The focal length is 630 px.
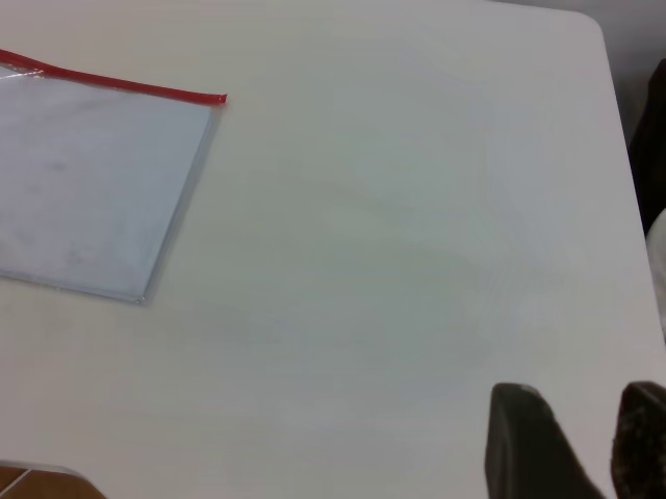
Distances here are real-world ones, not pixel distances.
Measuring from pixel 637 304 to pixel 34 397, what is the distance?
484 millimetres

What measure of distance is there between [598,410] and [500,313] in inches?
4.04

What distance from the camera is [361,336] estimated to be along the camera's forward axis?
507 millimetres

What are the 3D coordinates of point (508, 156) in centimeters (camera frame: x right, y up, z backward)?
(17.5, 9.6, -61.7)

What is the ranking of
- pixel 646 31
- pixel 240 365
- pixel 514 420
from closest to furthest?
pixel 514 420 → pixel 240 365 → pixel 646 31

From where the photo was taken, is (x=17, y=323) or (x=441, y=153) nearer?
(x=17, y=323)

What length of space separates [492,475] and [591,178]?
0.56m

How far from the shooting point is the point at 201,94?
0.63m

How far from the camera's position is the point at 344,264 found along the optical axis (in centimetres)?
54.0

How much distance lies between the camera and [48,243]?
53.2cm

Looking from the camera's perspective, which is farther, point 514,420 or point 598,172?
point 598,172

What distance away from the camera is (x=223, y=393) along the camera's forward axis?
1.559ft

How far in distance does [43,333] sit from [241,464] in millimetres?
185

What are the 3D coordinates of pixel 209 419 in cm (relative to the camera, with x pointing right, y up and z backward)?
(-8.6, -12.1, -46.4)

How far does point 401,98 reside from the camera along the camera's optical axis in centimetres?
64.9

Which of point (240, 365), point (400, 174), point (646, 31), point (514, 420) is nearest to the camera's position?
point (514, 420)

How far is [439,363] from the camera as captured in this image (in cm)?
49.9

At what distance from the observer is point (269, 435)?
1.513 ft

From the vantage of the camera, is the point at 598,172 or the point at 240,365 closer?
the point at 240,365

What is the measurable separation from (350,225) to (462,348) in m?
0.15

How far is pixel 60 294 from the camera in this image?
508mm

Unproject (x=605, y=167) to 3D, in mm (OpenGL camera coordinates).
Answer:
(268, 84, -617)

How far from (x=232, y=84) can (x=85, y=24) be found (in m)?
0.18
